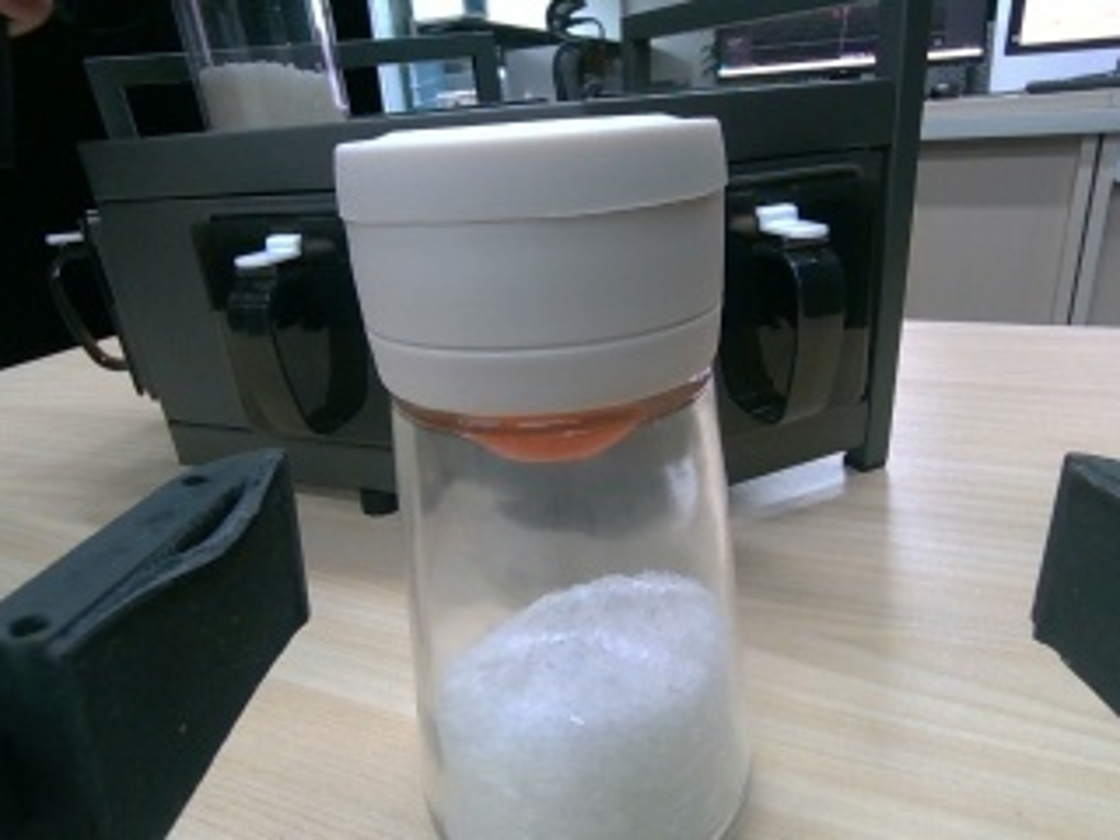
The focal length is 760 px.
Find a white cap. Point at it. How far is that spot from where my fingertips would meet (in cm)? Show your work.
Where the fingertips would meet: pixel (656, 479), depth ≈ 11.2 cm
White cap: pixel (533, 229), depth ≈ 9.7 cm
Ahead = object depth - fingertip depth = 9.7 - 11.2 = -1.5 cm
Right of the fingertips ≈ -1.7 cm
Down from the fingertips ≈ -3.3 cm
Total distance = sqrt(ahead^2 + right^2 + down^2) = sqrt((-1.5)^2 + (-1.7)^2 + (-3.3)^2) = 4.0 cm
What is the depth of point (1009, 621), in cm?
21.9
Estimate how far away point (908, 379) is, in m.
0.416
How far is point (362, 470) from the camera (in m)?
0.323
